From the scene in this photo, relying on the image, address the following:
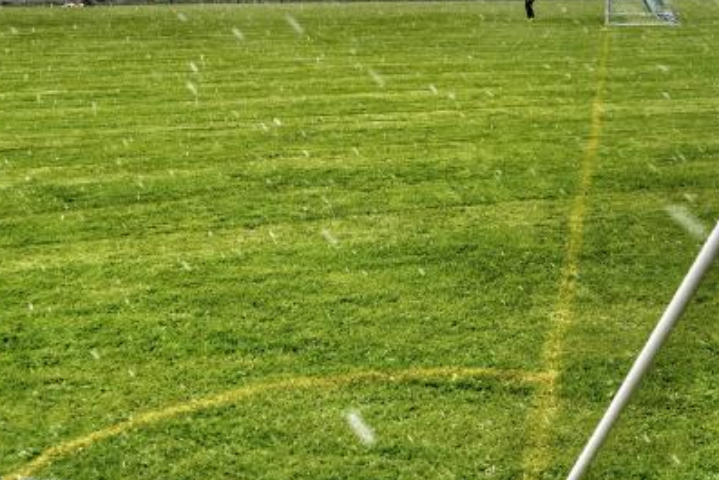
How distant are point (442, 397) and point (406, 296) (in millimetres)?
1712

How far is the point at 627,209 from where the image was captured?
911 cm

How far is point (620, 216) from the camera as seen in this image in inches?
350

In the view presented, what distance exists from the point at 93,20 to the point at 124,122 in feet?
69.6

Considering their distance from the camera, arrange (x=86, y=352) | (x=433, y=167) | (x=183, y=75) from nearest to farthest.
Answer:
(x=86, y=352), (x=433, y=167), (x=183, y=75)

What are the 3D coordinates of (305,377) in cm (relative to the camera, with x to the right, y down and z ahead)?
(-36, 93, 585)

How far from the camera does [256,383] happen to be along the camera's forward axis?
5803mm

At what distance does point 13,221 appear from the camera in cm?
940

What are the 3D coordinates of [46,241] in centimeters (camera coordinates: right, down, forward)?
(-307, 2, 876)

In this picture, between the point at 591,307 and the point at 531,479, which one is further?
the point at 591,307

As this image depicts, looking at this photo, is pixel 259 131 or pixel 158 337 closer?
pixel 158 337

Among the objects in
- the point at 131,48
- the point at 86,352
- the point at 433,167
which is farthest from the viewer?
the point at 131,48

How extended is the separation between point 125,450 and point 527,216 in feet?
17.1

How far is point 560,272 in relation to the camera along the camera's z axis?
7.49m

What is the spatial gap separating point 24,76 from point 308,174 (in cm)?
1162

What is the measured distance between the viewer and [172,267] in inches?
315

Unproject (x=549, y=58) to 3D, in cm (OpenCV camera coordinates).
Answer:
(460, -439, 2048)

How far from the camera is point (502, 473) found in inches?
185

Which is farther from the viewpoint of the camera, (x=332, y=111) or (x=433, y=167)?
(x=332, y=111)

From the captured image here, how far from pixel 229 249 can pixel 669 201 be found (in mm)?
4787

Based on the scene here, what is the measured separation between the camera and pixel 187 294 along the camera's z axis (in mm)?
7366

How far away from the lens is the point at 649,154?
11.2 meters

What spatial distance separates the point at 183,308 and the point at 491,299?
8.17 feet
